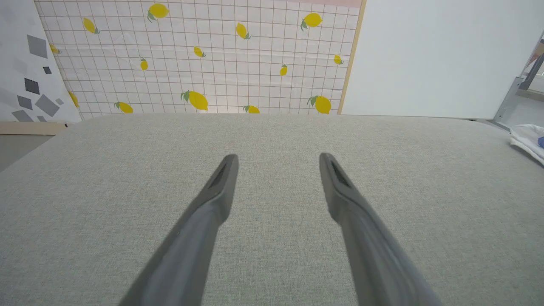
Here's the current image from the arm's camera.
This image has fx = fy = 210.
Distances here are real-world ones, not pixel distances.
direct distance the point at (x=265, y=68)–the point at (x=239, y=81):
13 centimeters
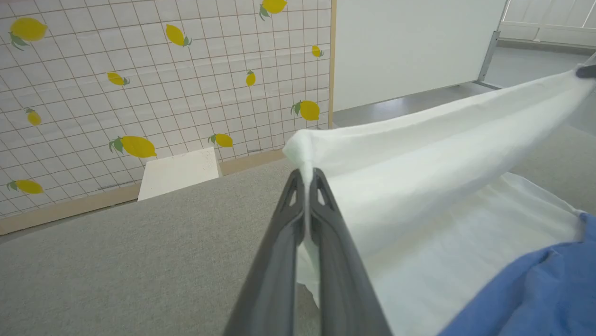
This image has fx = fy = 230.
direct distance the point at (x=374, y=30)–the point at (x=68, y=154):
121 centimeters
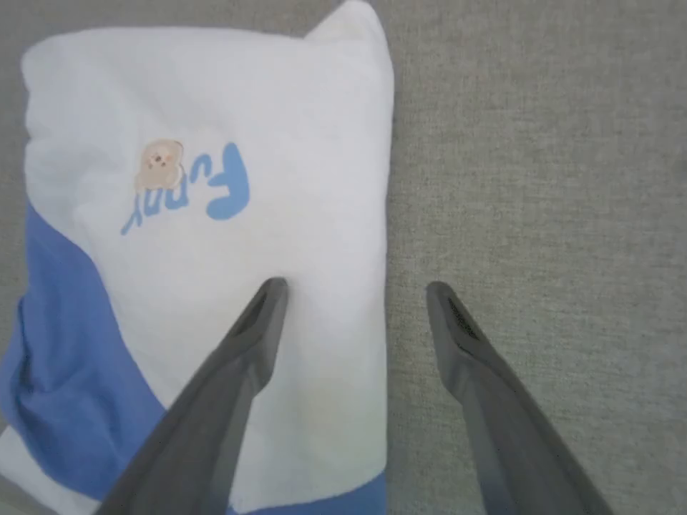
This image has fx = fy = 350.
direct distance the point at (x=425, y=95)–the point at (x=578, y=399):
13 centimeters
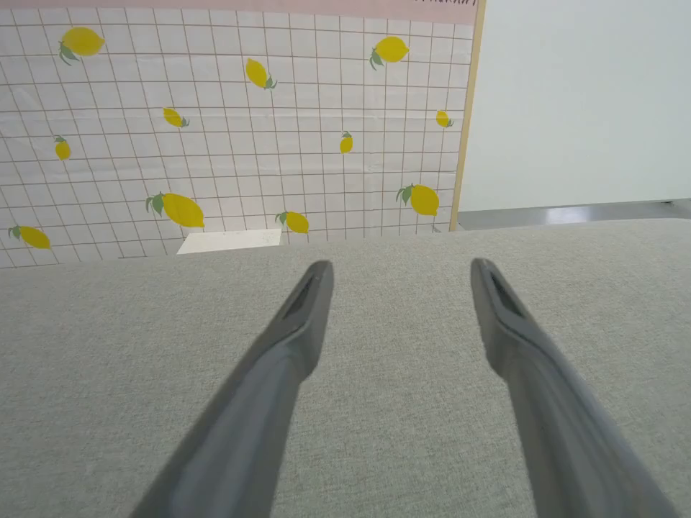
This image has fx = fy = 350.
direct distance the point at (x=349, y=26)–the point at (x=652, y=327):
74 centimeters
